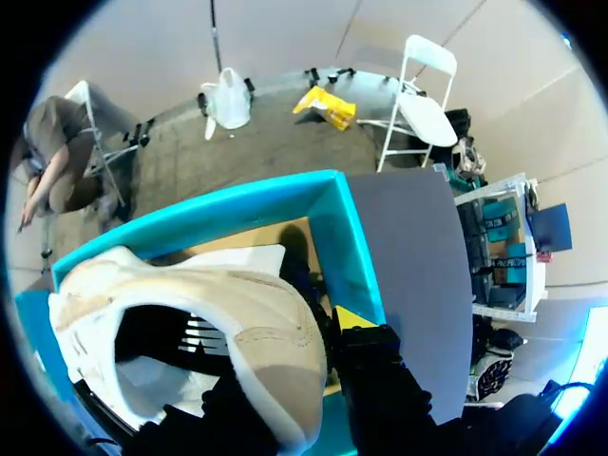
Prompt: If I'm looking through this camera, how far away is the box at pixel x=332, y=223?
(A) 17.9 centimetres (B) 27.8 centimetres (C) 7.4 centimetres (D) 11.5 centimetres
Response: A

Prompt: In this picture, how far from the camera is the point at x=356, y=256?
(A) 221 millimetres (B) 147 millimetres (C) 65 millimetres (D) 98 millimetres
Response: B

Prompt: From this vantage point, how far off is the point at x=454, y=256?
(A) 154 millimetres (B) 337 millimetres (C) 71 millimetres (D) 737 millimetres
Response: B

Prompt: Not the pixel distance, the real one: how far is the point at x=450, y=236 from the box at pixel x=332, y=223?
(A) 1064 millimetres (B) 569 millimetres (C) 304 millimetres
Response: C

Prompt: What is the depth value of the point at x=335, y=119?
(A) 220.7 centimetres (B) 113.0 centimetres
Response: B

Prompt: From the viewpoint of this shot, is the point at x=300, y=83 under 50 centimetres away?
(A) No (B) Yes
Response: A

